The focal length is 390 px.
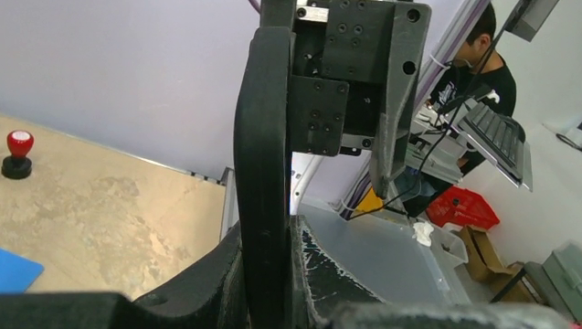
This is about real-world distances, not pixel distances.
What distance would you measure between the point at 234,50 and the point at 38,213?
43.7 cm

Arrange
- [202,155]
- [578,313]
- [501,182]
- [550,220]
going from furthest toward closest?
[501,182] > [550,220] > [578,313] > [202,155]

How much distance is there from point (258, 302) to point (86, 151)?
2.537 ft

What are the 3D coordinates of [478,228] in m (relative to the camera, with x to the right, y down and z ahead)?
(1.369, 0.469, 2.847)

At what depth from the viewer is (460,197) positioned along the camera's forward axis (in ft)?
9.603

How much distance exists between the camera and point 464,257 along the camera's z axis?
8.291 ft

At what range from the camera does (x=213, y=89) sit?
2.636 feet

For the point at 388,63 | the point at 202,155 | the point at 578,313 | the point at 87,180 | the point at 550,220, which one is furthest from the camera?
the point at 550,220

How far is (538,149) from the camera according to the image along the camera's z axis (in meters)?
2.778

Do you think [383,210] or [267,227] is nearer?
[267,227]

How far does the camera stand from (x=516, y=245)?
2711 mm

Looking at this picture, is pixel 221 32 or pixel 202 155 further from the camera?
pixel 202 155

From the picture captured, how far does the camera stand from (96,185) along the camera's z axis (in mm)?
707

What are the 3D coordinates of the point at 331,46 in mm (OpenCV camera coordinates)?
(24, -71, 233)

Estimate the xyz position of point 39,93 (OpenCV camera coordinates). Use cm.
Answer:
(-50.5, -14.3, 78.7)

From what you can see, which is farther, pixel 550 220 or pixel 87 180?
pixel 550 220

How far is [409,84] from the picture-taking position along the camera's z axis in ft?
0.697

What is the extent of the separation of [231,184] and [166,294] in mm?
800

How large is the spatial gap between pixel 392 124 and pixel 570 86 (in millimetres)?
3153

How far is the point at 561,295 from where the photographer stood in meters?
2.155

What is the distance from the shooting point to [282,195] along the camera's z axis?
3.81 inches

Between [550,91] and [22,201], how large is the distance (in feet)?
10.146

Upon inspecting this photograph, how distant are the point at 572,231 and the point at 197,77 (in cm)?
260.2
